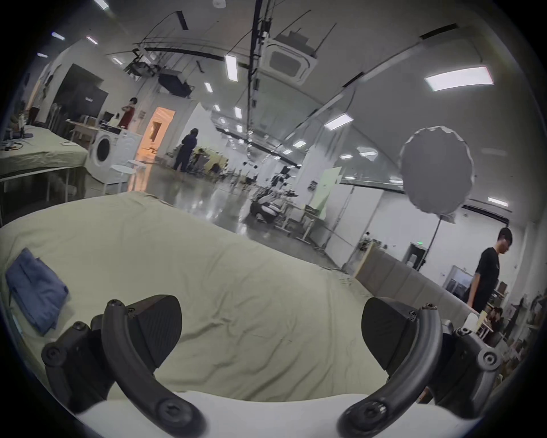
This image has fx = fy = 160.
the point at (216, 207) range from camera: 3530mm.
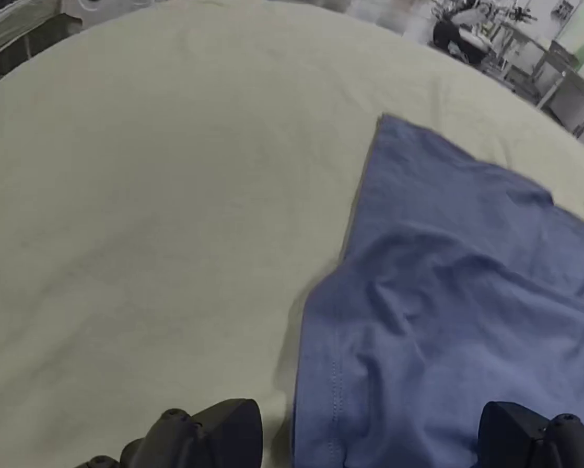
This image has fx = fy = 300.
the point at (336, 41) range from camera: 488mm.
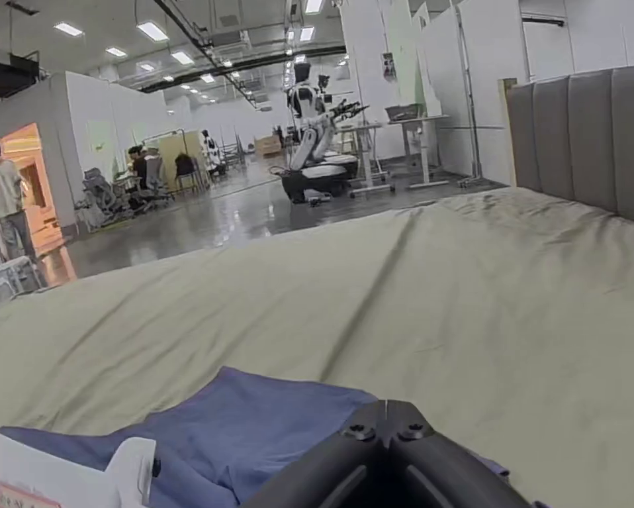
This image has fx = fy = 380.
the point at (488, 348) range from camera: 390mm.
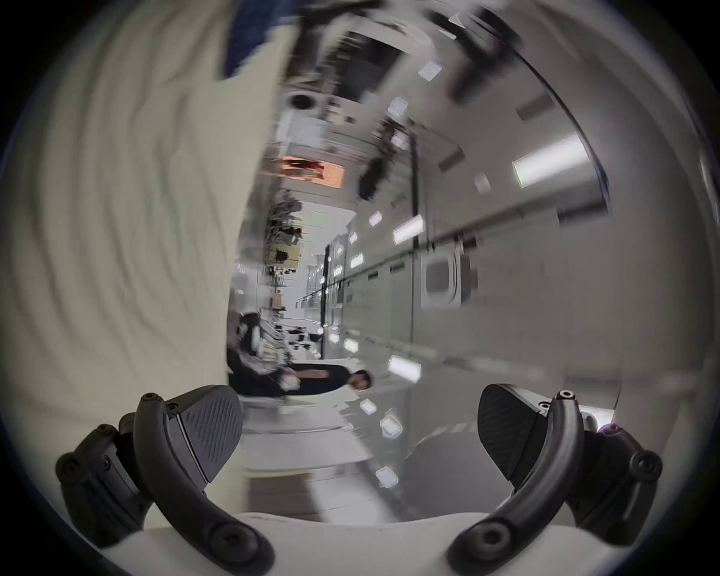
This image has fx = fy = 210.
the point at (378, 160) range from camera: 6487mm.
